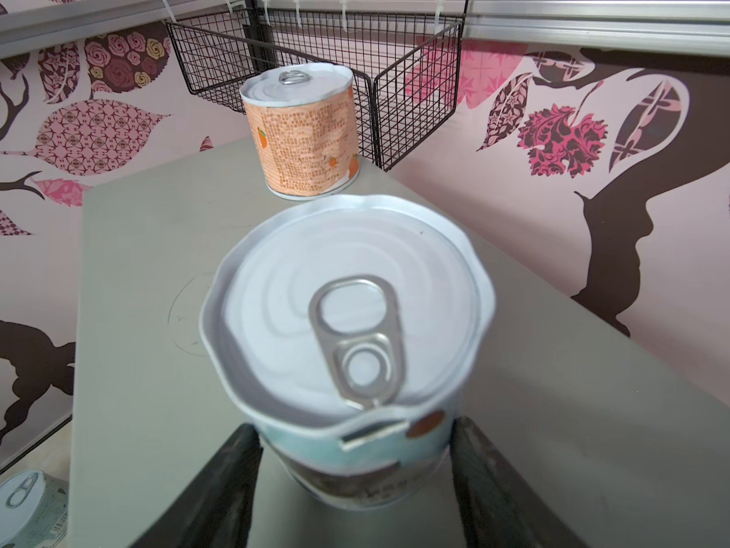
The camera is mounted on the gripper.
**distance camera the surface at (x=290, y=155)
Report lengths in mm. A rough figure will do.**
Approximately 194 millimeters.

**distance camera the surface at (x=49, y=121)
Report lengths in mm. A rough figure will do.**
Approximately 366 millimeters.

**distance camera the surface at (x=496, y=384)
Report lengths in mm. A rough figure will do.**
Approximately 124 millimeters.

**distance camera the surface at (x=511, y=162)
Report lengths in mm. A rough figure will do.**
Approximately 392 millimeters.

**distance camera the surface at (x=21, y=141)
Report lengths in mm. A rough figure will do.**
Approximately 356 millimeters.

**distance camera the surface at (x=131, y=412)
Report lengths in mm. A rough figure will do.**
Approximately 125 millimeters.

